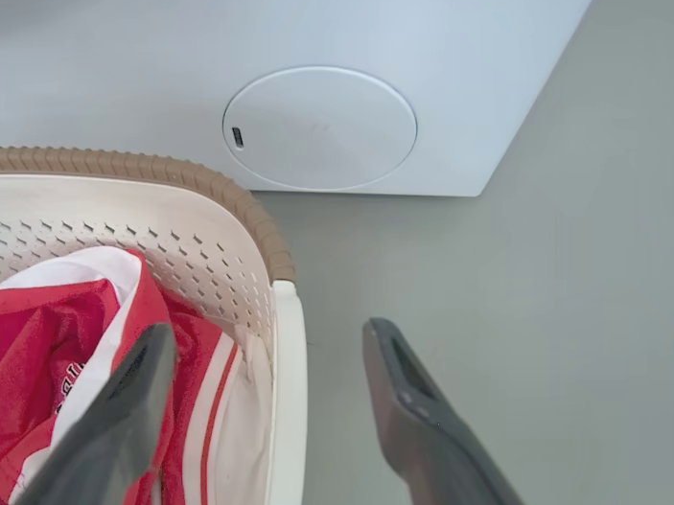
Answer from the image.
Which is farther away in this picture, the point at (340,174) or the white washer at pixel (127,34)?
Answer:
The point at (340,174).
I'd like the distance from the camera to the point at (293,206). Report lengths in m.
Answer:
0.324 meters.
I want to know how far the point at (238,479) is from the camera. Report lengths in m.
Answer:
0.225 meters.
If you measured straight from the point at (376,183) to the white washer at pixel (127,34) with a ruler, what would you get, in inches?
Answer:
6.6 inches.
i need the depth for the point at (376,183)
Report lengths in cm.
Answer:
30.1 centimeters.
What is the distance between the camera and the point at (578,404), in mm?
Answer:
279 millimeters.
